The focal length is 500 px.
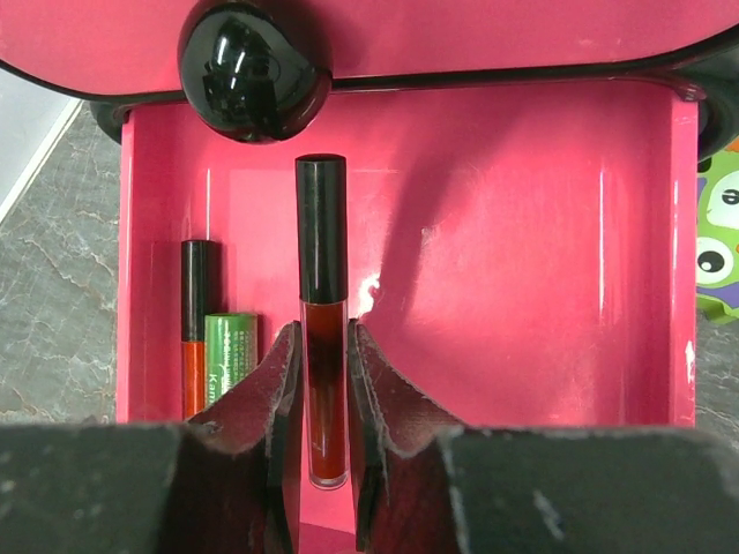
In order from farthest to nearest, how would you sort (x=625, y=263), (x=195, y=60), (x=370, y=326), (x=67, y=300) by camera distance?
(x=67, y=300) → (x=370, y=326) → (x=625, y=263) → (x=195, y=60)

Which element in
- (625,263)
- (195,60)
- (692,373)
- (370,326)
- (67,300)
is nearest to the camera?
(195,60)

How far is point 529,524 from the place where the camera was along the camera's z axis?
3.1cm

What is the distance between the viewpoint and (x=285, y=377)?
9.9 cm

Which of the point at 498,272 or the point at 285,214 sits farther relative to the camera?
the point at 285,214

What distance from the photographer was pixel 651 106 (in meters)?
0.128

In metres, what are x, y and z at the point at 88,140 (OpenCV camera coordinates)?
(-0.191, -0.093, 0.324)

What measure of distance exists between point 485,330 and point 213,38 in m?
0.114

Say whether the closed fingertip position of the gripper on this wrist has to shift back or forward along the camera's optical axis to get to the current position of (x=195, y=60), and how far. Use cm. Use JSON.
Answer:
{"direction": "back", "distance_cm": 6.0}

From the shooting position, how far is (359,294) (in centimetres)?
17.4

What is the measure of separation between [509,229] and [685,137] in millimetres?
52

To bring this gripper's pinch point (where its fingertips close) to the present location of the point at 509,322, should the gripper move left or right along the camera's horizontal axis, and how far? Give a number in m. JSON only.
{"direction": "right", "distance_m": 0.056}

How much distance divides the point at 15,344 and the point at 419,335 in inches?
11.04

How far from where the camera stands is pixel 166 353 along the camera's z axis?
185 millimetres

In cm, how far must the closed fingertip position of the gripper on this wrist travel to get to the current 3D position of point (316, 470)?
4.4

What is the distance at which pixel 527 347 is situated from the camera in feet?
0.513

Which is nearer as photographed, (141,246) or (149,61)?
(149,61)

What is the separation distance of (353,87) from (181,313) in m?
0.112

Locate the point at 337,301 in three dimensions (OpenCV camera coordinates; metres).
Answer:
(-0.009, 0.007, 0.136)

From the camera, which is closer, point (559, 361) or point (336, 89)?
point (336, 89)

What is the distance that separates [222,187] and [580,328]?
136mm

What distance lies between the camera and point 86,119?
1.081ft

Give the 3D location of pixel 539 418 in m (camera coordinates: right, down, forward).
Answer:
(0.051, 0.043, 0.155)

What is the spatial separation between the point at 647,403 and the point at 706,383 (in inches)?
3.38

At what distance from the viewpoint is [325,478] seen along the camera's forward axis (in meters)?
0.155

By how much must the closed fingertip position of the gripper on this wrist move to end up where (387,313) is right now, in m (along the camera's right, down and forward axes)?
(0.019, -0.005, 0.022)

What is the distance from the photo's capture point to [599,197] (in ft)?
0.492
